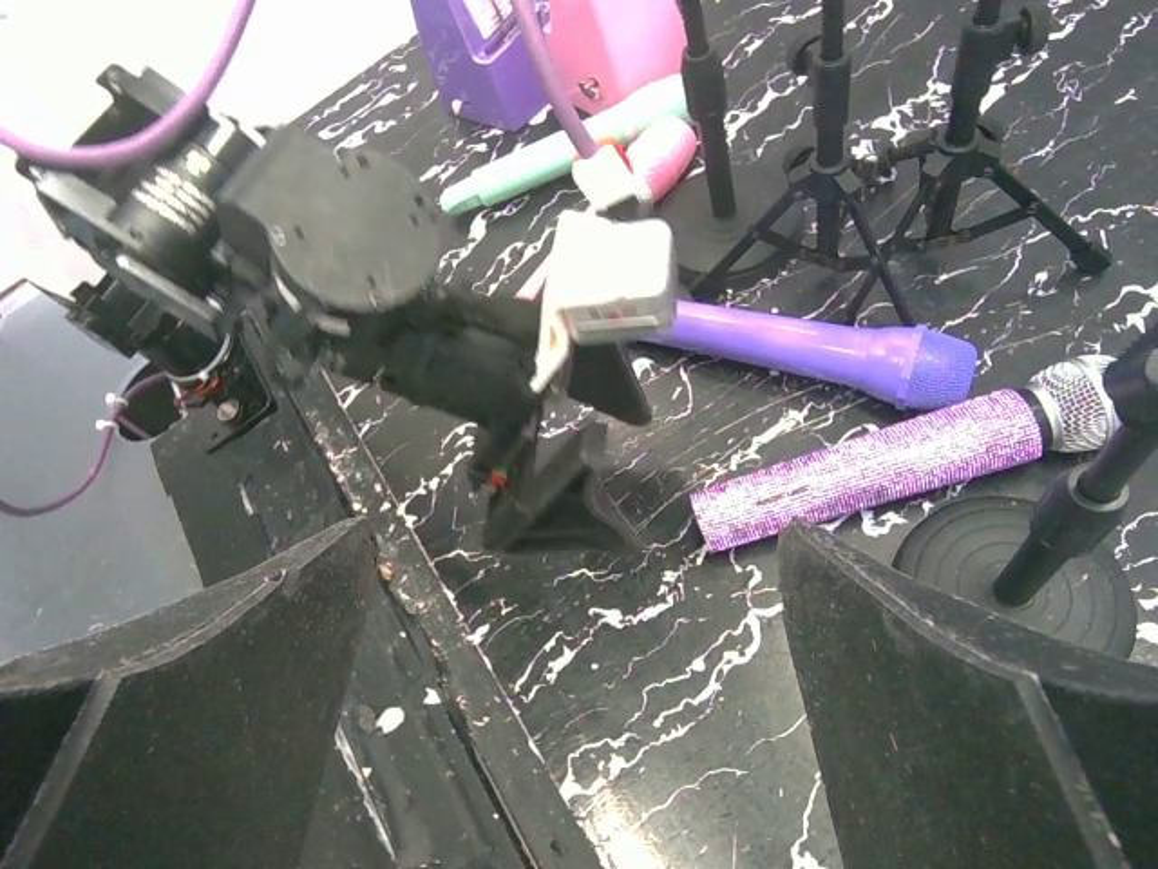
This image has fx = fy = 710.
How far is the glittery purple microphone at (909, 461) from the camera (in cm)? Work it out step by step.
Real size ≈ 3.9 cm
Endpoints: (899, 423), (919, 493)
Apparent size = √((919 − 899)² + (493 − 423)²) = 73 px
Depth = focal length × real size ÷ apparent size = 710 × 3.9 ÷ 73 = 37.9 cm
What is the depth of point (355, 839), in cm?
40.5
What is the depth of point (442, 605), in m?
0.461
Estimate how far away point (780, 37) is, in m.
0.607
